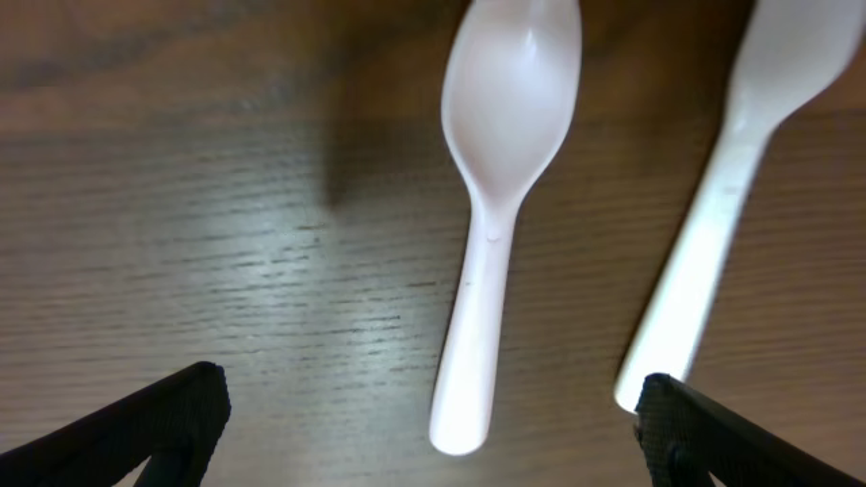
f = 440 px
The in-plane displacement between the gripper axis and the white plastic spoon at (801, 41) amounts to 9.0 centimetres to the right and 7.2 centimetres up.
